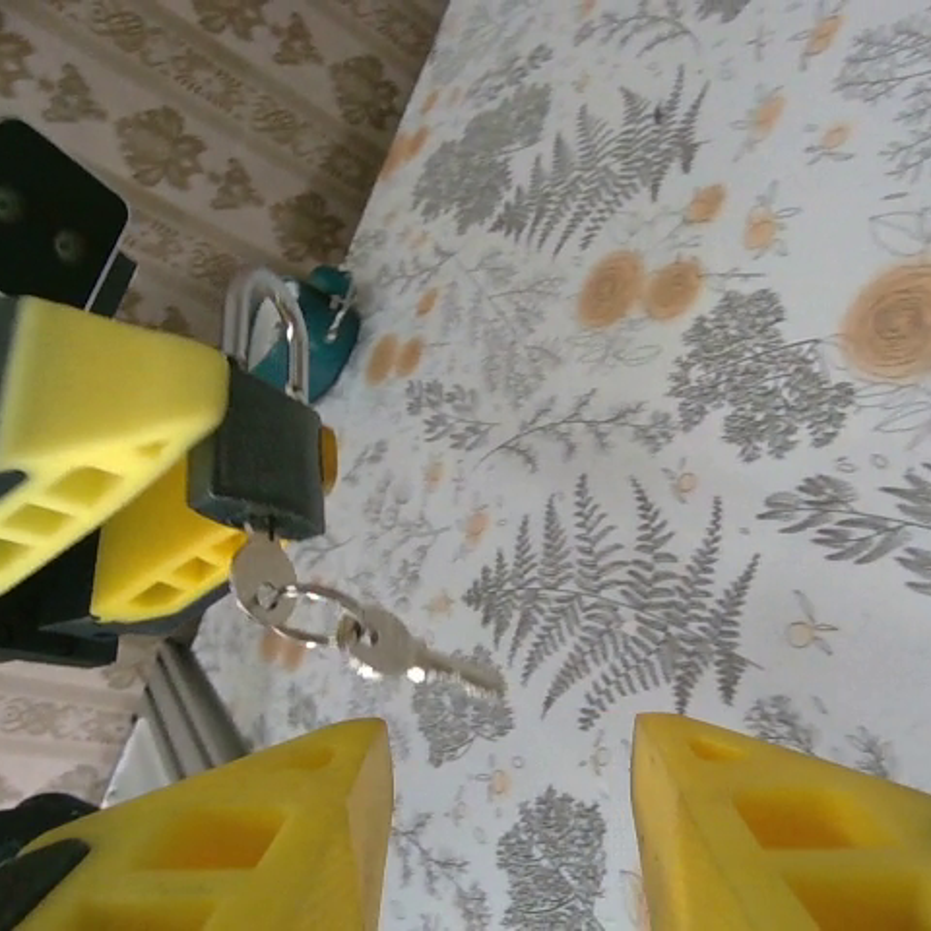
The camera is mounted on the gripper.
Operator: On which side of the padlock at (x=260, y=462), left or right as the camera sees it, should a brace go so it doesn't tip when the gripper pushes it sideways? Answer in JSON.
Robot: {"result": "left"}
Operator: Do you agree or disagree: the gripper isn't to the right of the key at (x=270, y=571) in the wrist camera image. Answer in JSON.
Robot: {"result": "disagree"}
